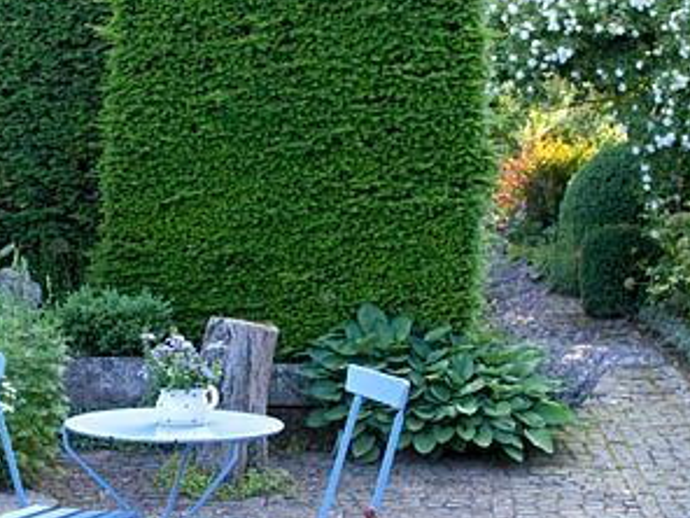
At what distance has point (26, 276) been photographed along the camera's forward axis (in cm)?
949

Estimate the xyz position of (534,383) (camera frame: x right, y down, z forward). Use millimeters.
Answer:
(1060, 704, 9409)

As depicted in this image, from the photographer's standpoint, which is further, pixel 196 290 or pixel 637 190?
pixel 637 190

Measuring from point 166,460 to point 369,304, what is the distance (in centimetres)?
166

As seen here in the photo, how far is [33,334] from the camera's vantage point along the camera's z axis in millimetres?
8114

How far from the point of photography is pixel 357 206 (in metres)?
9.71

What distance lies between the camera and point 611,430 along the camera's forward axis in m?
10.2

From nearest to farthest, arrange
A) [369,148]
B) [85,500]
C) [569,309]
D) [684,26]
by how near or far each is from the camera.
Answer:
1. [85,500]
2. [369,148]
3. [684,26]
4. [569,309]

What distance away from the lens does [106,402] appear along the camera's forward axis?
9.04m

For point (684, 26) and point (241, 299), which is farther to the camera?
point (684, 26)

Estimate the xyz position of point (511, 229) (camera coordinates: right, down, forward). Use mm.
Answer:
(1984, -337, 20241)

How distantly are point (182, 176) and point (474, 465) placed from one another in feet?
7.82

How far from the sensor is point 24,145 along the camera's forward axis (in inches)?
401

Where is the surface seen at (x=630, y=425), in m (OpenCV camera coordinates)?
(1.75, 1.03, 10.35)

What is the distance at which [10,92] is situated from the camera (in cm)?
1020

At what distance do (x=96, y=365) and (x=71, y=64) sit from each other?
2.14m

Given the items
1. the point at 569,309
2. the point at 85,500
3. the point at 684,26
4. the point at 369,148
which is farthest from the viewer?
the point at 569,309

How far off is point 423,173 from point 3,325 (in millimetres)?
2832

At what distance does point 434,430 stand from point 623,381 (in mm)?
3086

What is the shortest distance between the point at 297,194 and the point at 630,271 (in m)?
6.07

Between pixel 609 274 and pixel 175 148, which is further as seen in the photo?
pixel 609 274

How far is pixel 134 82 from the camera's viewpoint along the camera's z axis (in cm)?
973

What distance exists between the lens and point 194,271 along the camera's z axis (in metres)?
9.76
